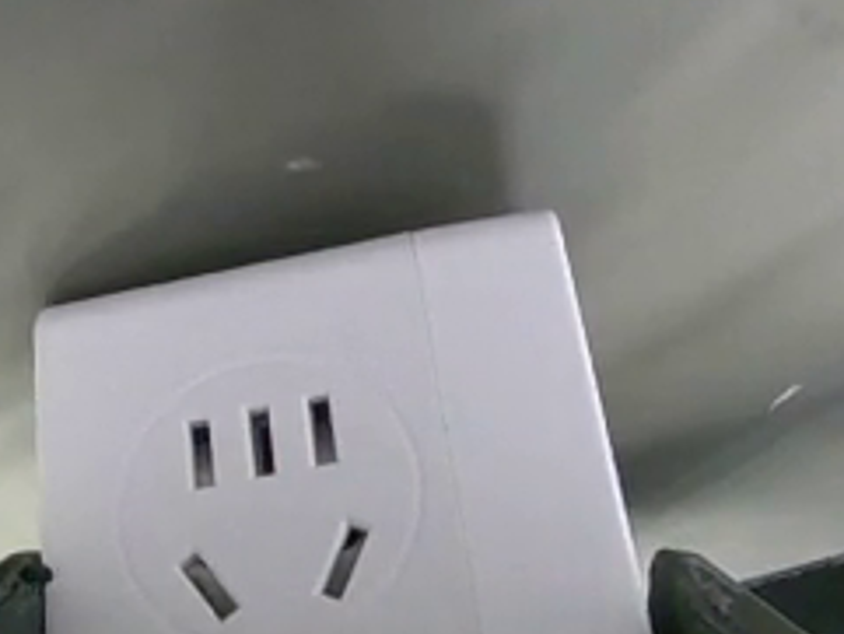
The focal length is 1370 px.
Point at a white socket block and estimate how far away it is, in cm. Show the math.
Position in the image: (344, 590)
Endpoints: (52, 613), (624, 512)
Span in the image = sqrt((624 - 52)^2 + (613 - 512)^2) = 581 px
True span ≈ 5.7 cm
Distance = focal length * true span / span in the image = 1370 * 5.7 / 581 = 13.4 cm
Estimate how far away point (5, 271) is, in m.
0.147
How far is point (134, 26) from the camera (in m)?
0.121
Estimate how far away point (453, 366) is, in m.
0.143
